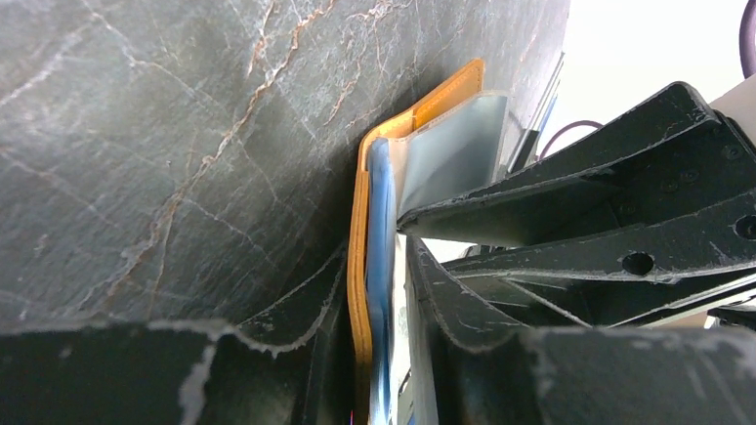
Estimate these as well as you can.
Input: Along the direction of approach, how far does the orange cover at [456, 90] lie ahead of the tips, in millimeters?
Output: 74 mm
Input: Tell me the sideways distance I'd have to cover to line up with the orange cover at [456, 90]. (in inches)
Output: 1.3 in to the right
